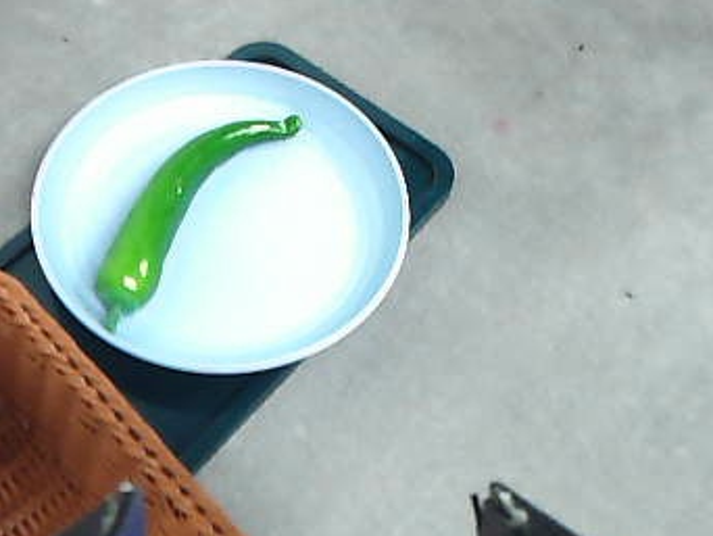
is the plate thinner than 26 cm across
yes
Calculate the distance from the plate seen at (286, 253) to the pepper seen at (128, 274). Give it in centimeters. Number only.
8.9
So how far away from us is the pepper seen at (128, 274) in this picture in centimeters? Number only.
48.3
